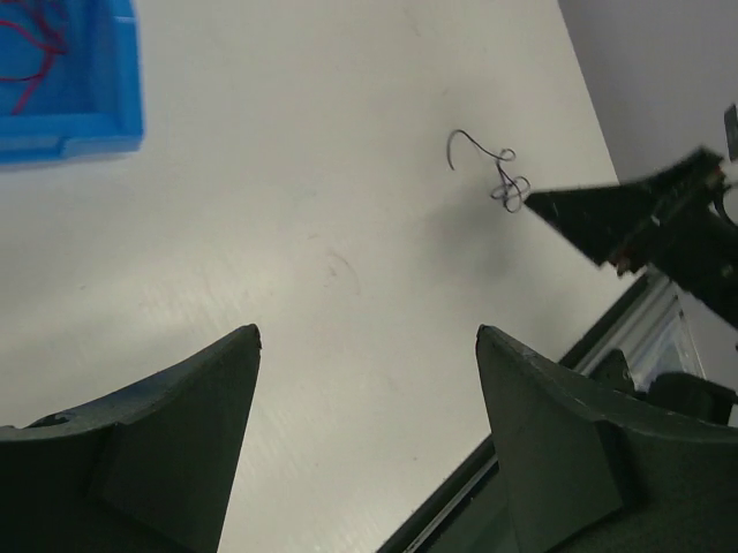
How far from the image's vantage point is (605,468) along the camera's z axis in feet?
0.227

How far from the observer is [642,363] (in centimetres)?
66.4

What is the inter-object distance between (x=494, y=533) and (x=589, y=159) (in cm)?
50.0

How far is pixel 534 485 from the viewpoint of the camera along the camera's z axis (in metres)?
0.100

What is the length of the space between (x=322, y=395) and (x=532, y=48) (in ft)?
1.687

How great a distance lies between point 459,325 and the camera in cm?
46.9

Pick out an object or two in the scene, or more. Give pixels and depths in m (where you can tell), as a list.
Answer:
- blue bin (111, 116): 0.259 m
- single dark purple curly cable (506, 188)

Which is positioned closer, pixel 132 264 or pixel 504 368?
pixel 504 368

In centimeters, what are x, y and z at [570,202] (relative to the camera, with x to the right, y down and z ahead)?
(15.2, -6.2, 34.5)

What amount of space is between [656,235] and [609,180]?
388 mm

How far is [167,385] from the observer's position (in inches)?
3.68

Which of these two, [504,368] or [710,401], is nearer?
[504,368]

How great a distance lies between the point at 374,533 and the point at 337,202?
0.959 ft

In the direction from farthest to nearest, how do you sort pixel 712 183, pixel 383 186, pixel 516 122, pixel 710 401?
pixel 516 122 → pixel 710 401 → pixel 383 186 → pixel 712 183

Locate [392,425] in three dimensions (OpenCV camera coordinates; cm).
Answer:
(1.9, 13.0, 41.3)

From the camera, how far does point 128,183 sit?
307 millimetres

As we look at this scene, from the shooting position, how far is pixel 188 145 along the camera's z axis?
331mm

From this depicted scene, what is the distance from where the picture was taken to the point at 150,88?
320mm
